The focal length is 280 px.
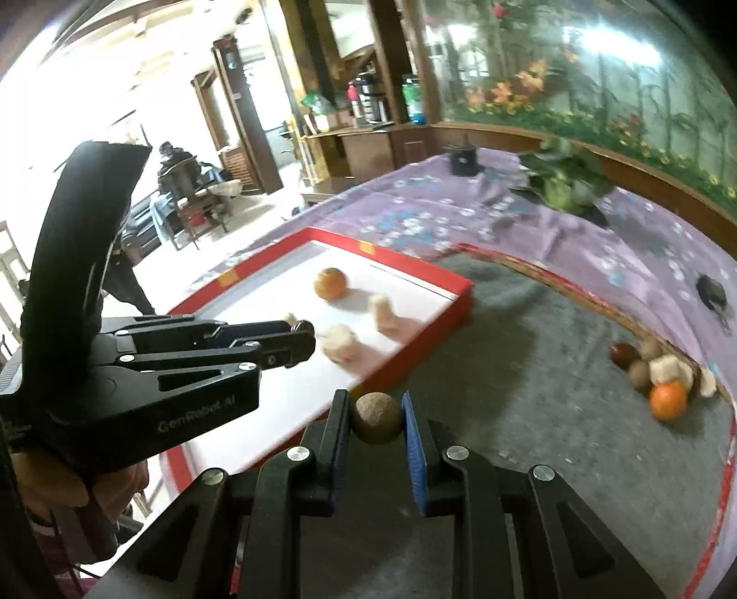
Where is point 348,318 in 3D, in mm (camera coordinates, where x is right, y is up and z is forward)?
(-20, 8, 252)

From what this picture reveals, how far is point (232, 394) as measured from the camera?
0.09 meters

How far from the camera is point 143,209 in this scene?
9.873 ft

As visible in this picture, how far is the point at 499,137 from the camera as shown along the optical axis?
1017mm

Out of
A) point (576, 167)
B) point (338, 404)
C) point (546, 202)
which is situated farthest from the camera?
point (546, 202)

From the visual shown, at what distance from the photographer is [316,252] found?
0.36 m

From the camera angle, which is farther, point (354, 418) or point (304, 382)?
point (304, 382)

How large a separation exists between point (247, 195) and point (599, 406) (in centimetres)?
447.9

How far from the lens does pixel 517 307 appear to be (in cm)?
22.7

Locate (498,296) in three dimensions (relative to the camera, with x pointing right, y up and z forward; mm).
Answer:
(116, 28, 240)

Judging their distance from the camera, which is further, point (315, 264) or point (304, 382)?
point (315, 264)

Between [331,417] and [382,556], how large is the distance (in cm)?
10.4

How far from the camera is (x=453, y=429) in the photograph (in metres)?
0.17

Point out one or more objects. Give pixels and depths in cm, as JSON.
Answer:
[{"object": "round brown fruit", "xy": [375, 417], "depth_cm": 10.5}]

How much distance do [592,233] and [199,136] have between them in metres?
5.05

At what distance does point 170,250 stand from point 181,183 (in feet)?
3.77

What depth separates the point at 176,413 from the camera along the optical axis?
7.0cm

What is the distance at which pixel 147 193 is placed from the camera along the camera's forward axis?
2.94m
